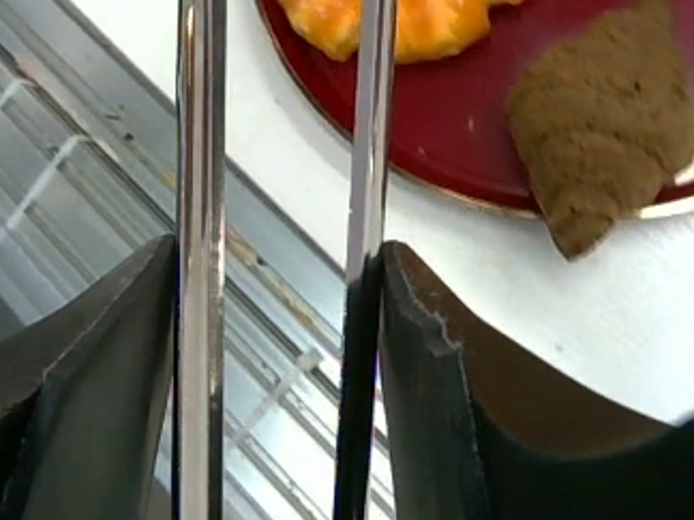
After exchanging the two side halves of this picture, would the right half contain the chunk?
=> No
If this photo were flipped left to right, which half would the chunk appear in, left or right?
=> Left
